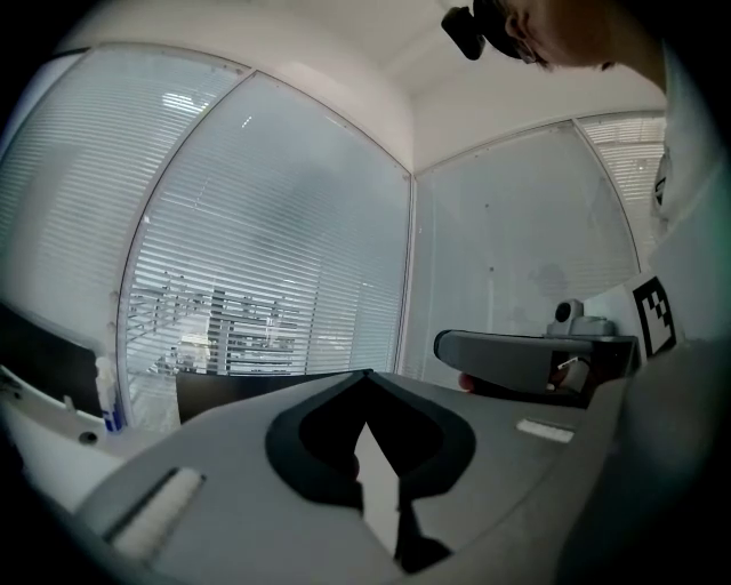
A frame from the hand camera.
What's the z-distance of point (233, 194) from the camera? Answer: 439 millimeters
What's the z-distance of point (318, 160) from the camera? Answer: 631 millimeters
What's the z-distance of point (493, 325) from the camera? Answer: 627 millimeters
What's the z-distance of point (376, 343) from the camera? Answer: 851 millimeters
What's the z-distance of point (386, 333) from the camera? Answer: 899 millimeters
